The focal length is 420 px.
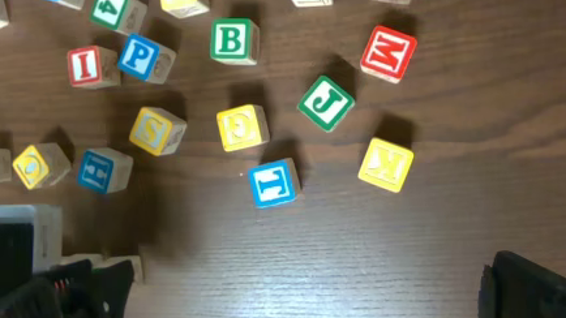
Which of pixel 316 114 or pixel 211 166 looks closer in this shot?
pixel 316 114

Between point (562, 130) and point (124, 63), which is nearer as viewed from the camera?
point (562, 130)

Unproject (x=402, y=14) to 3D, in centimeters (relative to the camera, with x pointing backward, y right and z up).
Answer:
(-31.4, 8.8, 10.7)

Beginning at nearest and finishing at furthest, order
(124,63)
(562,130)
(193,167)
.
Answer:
(562,130)
(124,63)
(193,167)

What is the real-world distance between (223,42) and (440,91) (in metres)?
0.163

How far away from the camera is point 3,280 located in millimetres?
239

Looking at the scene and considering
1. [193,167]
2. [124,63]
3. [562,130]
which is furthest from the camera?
[193,167]

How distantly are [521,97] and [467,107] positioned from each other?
0.115ft

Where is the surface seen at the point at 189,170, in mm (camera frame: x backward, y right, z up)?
(-358, -80, -9)

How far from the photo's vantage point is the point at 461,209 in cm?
31.7

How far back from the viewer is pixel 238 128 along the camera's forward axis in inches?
12.42

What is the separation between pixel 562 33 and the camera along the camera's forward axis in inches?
11.59

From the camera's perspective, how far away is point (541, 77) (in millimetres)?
299

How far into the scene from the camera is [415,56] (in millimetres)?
315

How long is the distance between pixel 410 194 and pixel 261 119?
0.412ft

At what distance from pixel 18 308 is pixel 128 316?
13.22 inches

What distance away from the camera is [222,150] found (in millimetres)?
351

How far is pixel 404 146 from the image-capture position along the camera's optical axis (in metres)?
0.321

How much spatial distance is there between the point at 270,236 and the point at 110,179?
0.140m

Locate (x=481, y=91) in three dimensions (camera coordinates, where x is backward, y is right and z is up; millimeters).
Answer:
(-308, 141, 48)

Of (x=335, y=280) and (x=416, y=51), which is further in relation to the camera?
(x=335, y=280)

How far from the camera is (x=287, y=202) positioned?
313 millimetres

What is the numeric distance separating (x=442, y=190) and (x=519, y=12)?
0.445 ft
